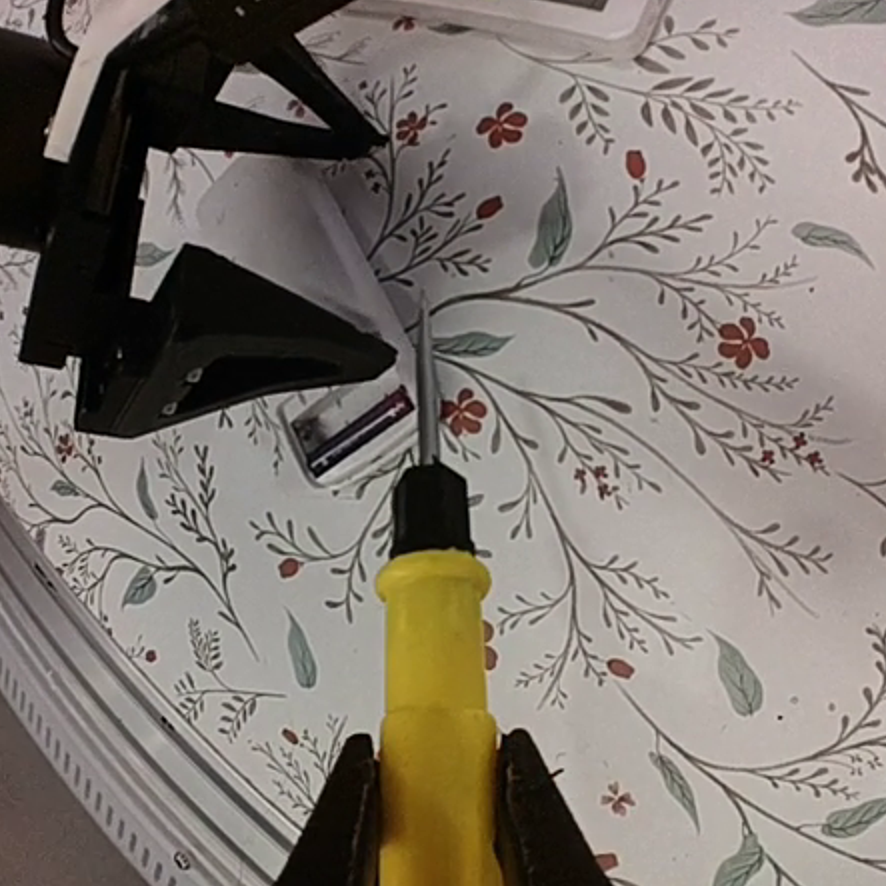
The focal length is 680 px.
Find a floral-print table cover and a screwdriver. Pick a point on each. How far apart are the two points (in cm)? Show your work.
Floral-print table cover: at (769, 479), depth ≈ 16.9 cm
Screwdriver: at (439, 735), depth ≈ 8.5 cm
Offset in the image plane ≈ 9.4 cm
Depth offset = 16.9 − 8.5 = 8.4 cm
Total distance = √(offset in the image plane² + depth offset²) = √(9.4² + 8.4²) = 12.6 cm
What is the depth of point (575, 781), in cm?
19.0
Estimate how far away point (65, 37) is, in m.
0.14
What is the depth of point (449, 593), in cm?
10.0
